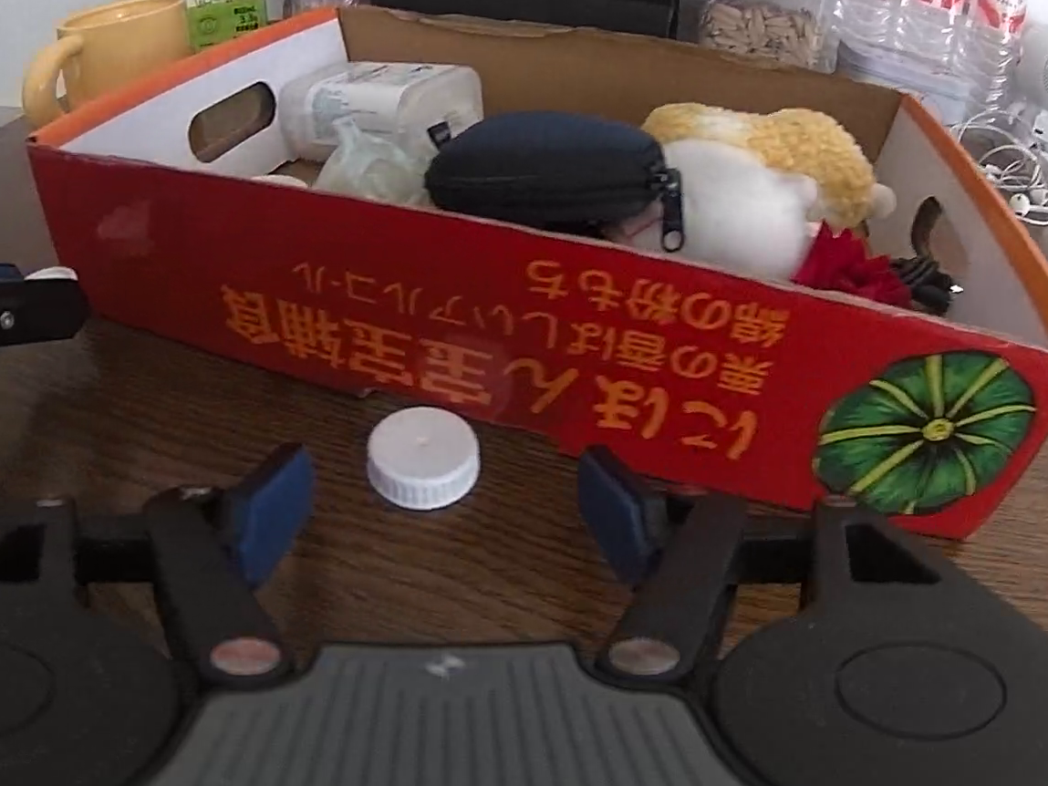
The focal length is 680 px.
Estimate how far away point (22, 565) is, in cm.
7.0
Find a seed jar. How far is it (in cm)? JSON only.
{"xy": [757, 27], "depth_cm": 43.4}
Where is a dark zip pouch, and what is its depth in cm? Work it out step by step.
Location: (543, 173)
Edge pixels: (440, 151), (680, 192)
Size in pixels = √((680 - 440)² + (192 - 151)²) = 243 px
Actual size ≈ 7.0 cm
Depth = focal length × actual size / size in pixels = 680 × 7.0 / 243 = 19.6 cm
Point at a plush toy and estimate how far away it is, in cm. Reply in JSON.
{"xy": [762, 177], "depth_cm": 18.5}
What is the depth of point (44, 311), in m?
0.16
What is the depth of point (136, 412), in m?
0.20
